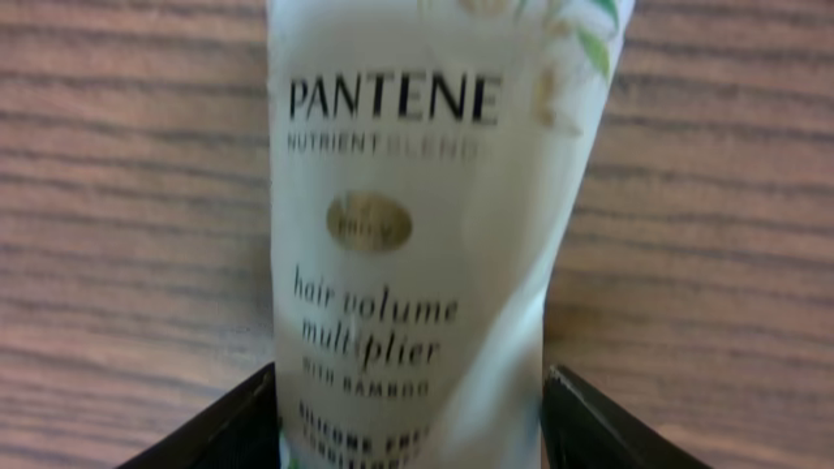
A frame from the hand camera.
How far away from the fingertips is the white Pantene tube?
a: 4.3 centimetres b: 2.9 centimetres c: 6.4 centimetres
c
